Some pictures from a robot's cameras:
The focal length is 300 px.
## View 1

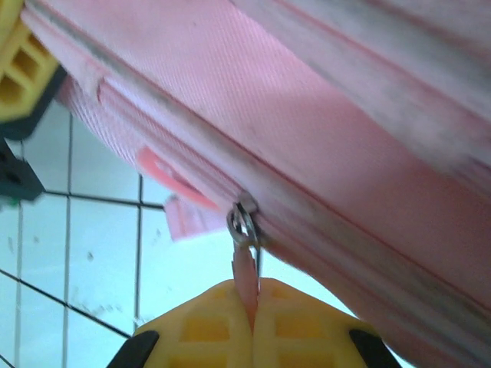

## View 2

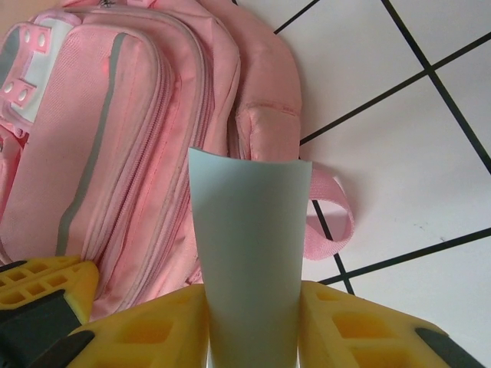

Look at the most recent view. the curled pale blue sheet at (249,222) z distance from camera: 2.8 inches
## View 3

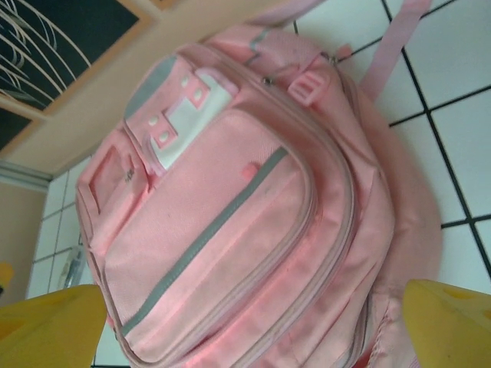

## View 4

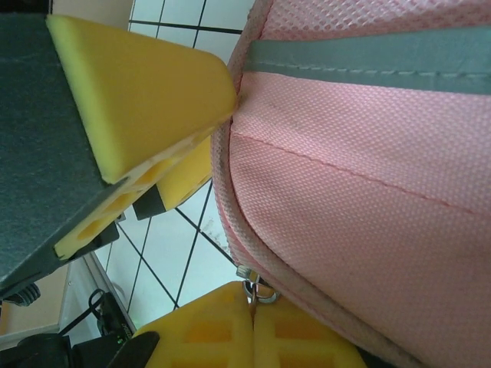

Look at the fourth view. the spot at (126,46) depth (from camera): 2.4 inches
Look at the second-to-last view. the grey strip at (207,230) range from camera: 9.8 inches
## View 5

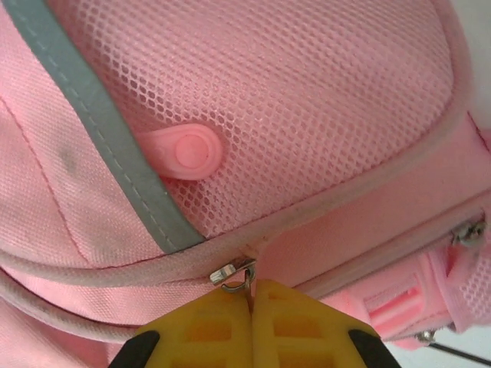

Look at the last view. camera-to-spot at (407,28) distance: 3.3 inches
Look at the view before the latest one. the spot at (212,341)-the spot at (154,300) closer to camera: The spot at (212,341)
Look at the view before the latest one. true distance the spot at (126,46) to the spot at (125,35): 0.1 inches
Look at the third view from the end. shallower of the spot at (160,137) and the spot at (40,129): The spot at (160,137)
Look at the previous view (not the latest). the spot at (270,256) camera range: 2.8 inches
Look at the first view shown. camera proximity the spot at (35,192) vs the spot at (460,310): The spot at (460,310)
